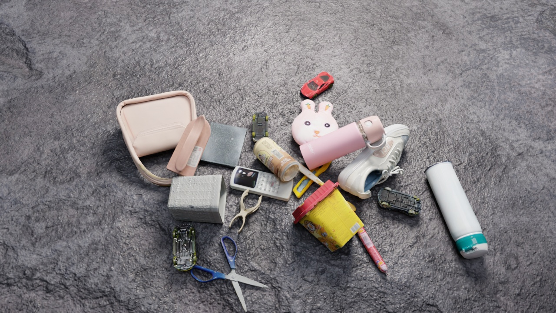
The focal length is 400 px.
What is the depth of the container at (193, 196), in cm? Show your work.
Edges: (168, 199), (226, 199)
Physical span ~ 13.0 cm
Span in the image = 226 - 168 = 58 px
Depth = focal length * physical span / span in the image = 400 * 13.0 / 58 = 89.7 cm
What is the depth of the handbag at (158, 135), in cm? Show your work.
Edges: (163, 92), (163, 186)
Physical span ~ 23.1 cm
Span in the image = 186 - 92 = 94 px
Depth = focal length * physical span / span in the image = 400 * 23.1 / 94 = 98.3 cm
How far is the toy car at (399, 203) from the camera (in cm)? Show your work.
Edges: (377, 195), (420, 209)
Physical span ~ 10.9 cm
Span in the image = sqrt((420 - 377)**2 + (209 - 195)**2) = 45 px
Depth = focal length * physical span / span in the image = 400 * 10.9 / 45 = 96.9 cm
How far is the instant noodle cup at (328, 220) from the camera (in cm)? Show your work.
Edges: (309, 196), (350, 239)
Physical span ~ 13.1 cm
Span in the image = sqrt((350 - 309)**2 + (239 - 196)**2) = 59 px
Depth = focal length * physical span / span in the image = 400 * 13.1 / 59 = 88.8 cm
